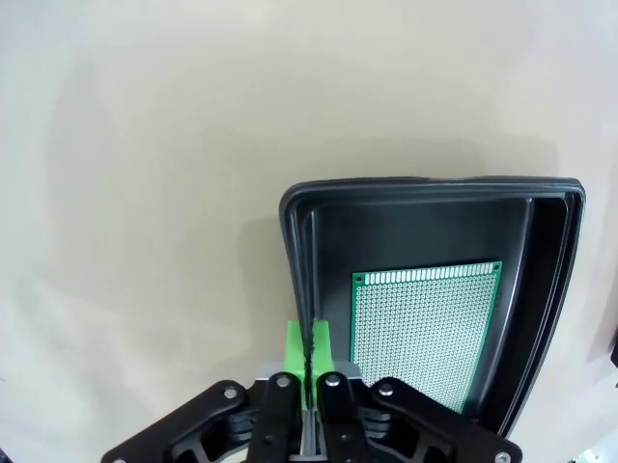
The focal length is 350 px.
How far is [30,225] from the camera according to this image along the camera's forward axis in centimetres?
13.5

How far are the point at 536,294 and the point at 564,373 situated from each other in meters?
0.130

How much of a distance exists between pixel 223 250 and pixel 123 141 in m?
0.065

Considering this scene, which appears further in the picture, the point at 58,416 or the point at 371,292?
the point at 58,416

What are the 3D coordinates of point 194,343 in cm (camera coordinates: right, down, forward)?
(-5.8, 5.5, 16.5)

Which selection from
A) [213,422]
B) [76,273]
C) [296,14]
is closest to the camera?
[213,422]

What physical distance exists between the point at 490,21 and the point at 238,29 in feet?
0.364

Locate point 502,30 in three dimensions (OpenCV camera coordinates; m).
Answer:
(0.089, -0.095, 0.122)

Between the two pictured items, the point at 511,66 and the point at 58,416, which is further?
the point at 58,416

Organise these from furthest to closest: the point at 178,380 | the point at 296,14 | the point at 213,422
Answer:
the point at 178,380 > the point at 296,14 > the point at 213,422

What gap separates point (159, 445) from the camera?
0.081m

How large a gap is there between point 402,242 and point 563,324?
0.151 metres

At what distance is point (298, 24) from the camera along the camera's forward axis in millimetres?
119

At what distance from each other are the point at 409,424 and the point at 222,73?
0.142 m

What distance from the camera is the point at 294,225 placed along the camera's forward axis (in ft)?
0.384

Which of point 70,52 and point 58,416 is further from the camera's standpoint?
point 58,416

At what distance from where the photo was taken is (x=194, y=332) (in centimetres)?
16.3

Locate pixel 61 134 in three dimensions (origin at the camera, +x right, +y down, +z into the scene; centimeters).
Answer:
(-11.1, -4.5, 12.3)

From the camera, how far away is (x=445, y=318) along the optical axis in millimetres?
171

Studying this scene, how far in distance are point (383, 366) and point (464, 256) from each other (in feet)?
0.246

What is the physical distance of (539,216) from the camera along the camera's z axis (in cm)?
14.8

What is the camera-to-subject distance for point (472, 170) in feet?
0.476

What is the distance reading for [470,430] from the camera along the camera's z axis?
0.280ft
